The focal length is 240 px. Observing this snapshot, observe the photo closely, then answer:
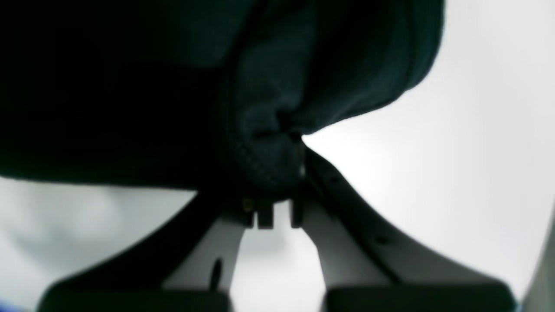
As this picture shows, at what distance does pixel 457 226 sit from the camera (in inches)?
7.13

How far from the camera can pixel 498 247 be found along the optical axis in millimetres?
190

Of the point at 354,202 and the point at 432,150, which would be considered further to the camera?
the point at 432,150

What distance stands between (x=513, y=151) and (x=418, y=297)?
213 millimetres

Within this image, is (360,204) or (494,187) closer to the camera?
(360,204)

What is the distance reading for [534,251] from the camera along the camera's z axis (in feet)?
0.64

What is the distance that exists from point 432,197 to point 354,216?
14.2cm

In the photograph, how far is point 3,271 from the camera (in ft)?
0.45

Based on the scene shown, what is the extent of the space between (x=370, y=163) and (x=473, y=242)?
11.3 cm

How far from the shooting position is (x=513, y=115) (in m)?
0.17

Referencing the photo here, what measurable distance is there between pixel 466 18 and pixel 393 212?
0.460 ft

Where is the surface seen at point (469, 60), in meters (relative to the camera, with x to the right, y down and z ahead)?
(0.132, -0.066, 0.162)

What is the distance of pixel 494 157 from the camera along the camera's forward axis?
6.97 inches

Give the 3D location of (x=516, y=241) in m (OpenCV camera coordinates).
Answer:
(0.196, 0.070, 0.192)

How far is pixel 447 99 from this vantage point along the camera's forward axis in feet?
0.54

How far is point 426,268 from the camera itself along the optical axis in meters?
0.05

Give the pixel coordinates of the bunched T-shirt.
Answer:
(269, 130)

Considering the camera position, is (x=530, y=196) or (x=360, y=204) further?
(x=530, y=196)
